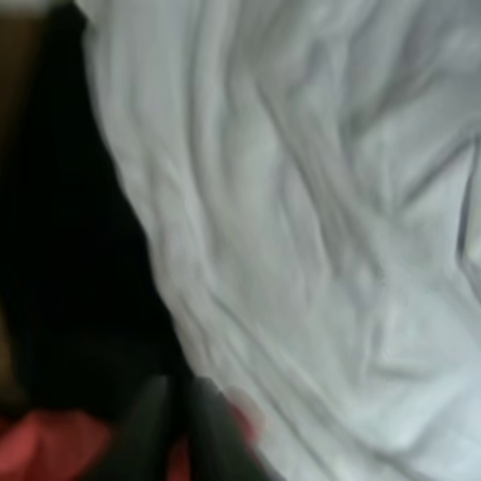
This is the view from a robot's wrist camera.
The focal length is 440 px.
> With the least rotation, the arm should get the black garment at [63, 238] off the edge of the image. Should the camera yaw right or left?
right
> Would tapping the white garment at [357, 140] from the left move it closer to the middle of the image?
no
